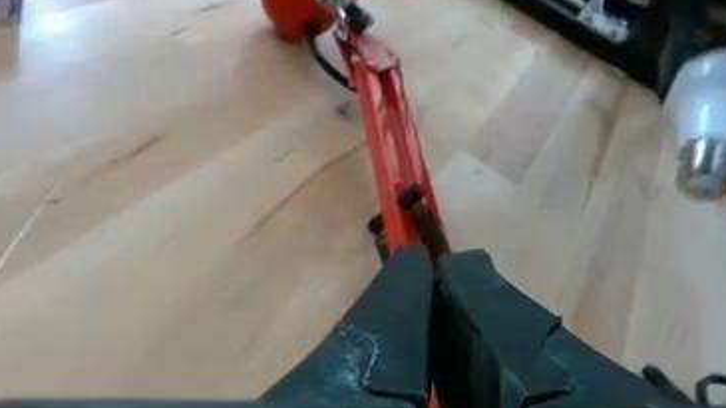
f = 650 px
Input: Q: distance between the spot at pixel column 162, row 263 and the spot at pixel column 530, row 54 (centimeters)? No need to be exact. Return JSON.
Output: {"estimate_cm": 43}
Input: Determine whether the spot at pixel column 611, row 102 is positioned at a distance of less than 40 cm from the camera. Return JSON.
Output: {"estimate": false}
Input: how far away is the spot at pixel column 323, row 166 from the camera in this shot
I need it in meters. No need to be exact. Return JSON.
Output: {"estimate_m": 0.34}
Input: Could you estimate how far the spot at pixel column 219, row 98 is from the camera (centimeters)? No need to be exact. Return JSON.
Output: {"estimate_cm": 35}
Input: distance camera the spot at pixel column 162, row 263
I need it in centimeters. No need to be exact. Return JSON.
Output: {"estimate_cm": 26}
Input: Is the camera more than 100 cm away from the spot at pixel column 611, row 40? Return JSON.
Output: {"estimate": false}
